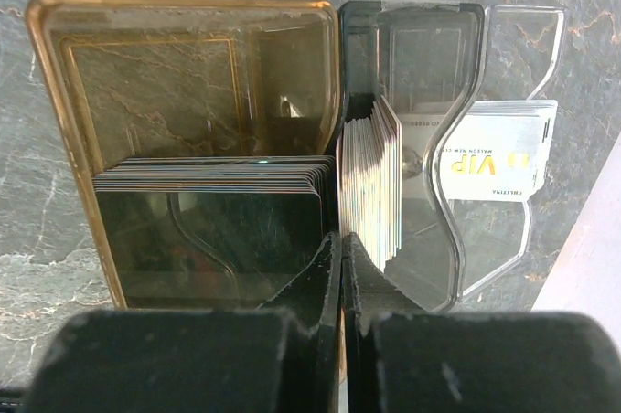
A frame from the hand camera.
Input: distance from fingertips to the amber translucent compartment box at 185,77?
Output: Around 9.4 cm to the amber translucent compartment box at 185,77.
